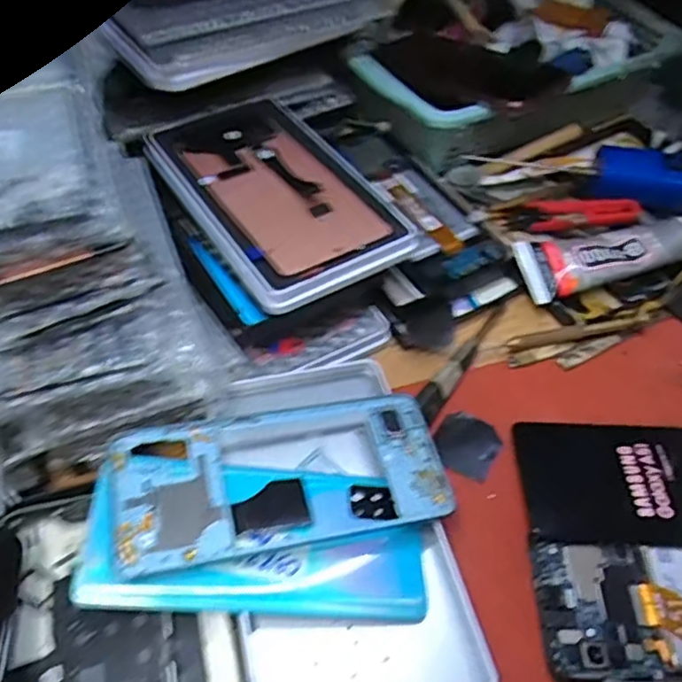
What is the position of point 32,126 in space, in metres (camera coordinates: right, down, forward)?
(-0.133, -0.093, 0.278)

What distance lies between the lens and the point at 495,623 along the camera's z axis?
1.018ft

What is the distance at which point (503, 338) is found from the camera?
41.0cm

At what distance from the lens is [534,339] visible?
404mm

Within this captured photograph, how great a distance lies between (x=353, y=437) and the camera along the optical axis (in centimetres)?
35.5

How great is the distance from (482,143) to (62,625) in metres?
0.415

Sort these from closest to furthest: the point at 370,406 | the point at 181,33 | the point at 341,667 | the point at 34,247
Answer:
the point at 34,247, the point at 341,667, the point at 370,406, the point at 181,33

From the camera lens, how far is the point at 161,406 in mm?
308

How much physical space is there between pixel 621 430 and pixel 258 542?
21.6 cm

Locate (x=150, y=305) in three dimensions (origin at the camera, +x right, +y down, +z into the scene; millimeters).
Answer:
(-89, -17, 300)

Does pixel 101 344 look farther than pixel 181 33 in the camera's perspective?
No

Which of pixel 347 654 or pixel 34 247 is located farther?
pixel 347 654

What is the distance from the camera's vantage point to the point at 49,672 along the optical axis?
0.898ft

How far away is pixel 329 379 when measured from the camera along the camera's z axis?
0.371m

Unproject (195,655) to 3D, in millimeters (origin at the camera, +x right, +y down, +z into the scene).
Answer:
(-63, 137, 280)

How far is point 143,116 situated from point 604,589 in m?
0.395

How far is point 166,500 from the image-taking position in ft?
0.981

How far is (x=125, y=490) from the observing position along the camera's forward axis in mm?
298

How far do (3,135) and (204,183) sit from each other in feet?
0.461

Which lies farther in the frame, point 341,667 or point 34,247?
point 341,667

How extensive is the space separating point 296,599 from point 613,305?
0.287 m

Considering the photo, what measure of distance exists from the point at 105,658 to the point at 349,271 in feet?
0.726

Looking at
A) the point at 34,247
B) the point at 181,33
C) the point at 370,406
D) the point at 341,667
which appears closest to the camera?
the point at 34,247
